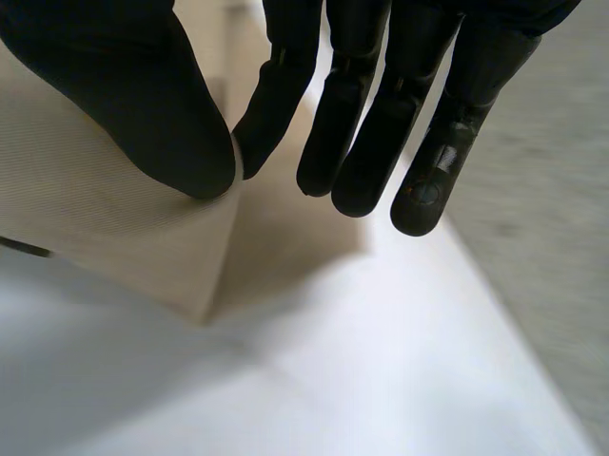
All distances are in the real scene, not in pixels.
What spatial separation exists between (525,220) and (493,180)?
7.9cm

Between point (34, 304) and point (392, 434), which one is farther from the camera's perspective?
point (392, 434)

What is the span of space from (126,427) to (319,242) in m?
0.191

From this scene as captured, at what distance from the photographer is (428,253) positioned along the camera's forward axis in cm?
47.3

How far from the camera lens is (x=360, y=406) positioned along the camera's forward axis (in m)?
0.236

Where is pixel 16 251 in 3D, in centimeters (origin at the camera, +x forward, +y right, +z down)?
(15.1, -11.5, 1.1)

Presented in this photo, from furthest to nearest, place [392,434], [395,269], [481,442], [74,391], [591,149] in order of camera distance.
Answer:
[591,149]
[395,269]
[481,442]
[392,434]
[74,391]

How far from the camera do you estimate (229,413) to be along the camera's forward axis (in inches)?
6.90

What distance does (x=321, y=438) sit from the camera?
0.202m

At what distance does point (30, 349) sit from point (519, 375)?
517 millimetres

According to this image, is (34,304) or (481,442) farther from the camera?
(481,442)

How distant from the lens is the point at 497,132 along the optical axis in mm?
585

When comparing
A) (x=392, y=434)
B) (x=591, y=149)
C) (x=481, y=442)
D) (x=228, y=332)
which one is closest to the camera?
(x=228, y=332)

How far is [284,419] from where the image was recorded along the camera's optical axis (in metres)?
0.194

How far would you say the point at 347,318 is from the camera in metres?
0.277

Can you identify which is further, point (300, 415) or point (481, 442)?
point (481, 442)

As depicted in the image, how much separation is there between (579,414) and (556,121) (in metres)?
0.422

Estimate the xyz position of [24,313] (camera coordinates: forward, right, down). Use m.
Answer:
(0.141, -0.105, 0.034)

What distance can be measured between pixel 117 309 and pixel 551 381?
0.621 meters

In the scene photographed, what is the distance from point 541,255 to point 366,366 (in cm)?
42.9

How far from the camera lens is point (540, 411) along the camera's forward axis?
0.447 metres

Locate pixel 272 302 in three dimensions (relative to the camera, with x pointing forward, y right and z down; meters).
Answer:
(0.234, -0.018, 0.049)

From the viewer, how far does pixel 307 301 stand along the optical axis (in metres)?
0.256
